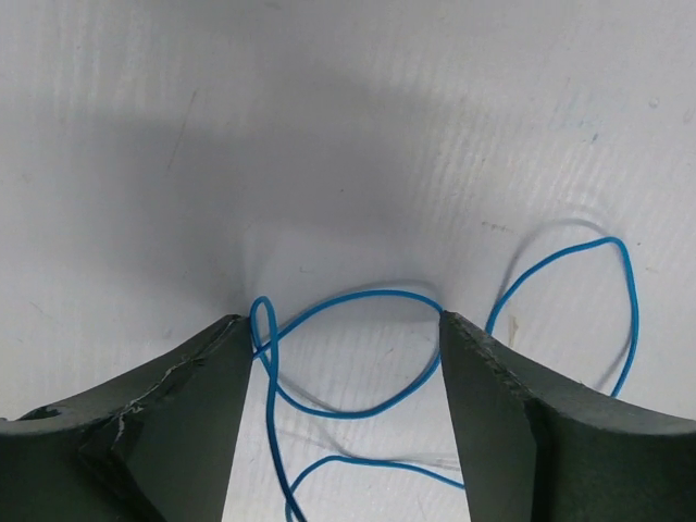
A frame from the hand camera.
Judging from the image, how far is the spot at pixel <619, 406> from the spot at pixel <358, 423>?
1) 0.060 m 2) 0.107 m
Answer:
2
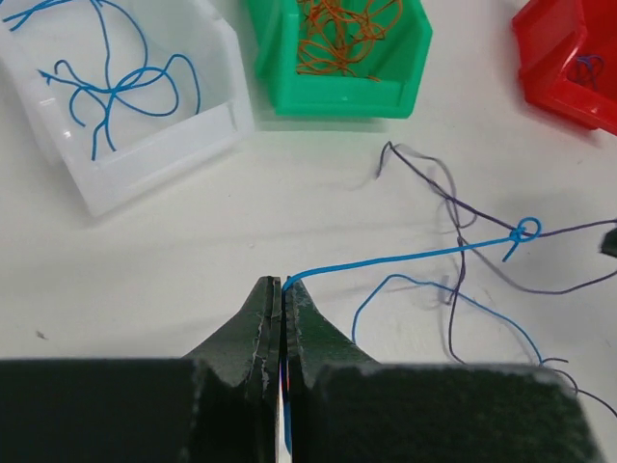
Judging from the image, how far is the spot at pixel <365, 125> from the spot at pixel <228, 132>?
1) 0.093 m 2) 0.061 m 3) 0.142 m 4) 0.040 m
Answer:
3
